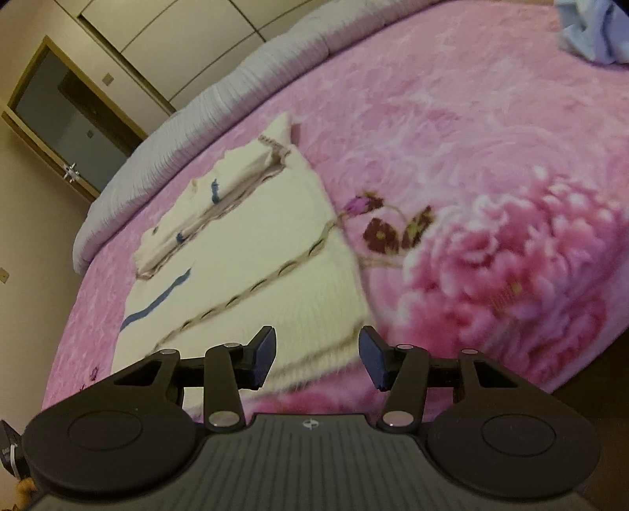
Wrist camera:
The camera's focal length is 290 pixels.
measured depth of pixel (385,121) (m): 0.38
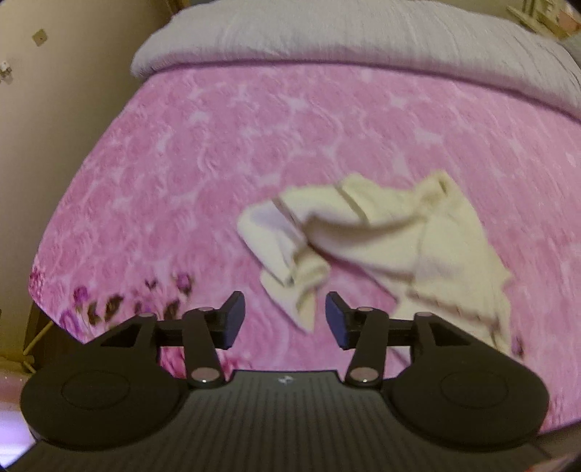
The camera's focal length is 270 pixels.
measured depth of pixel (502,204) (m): 0.44
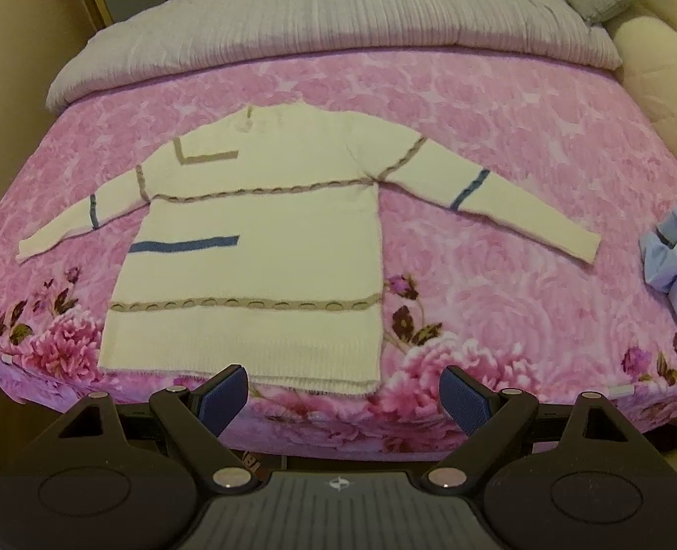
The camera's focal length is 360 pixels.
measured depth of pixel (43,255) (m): 0.61
